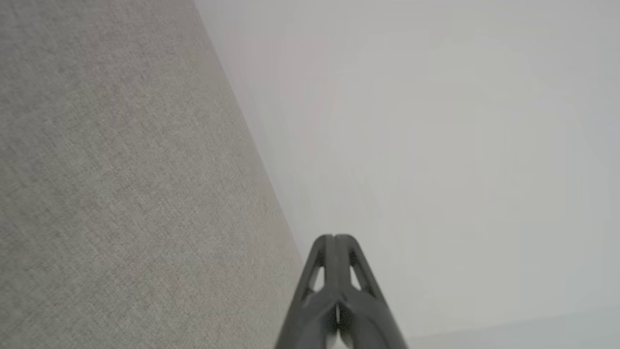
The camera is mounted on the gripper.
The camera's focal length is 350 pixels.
depth from camera for the spot at 403,249
(Unit: inches) Roughly is fine. 28 inches
How far does the spot at 242,219 lie from the point of view of this shot, in inches? Roughly is fine. 13 inches
Tell me the distance from the camera to the spot at 454,241. (Unit: inches) Roughly is fine. 27 inches
Check: the spot at 185,136 nearer than 30 inches to camera? yes
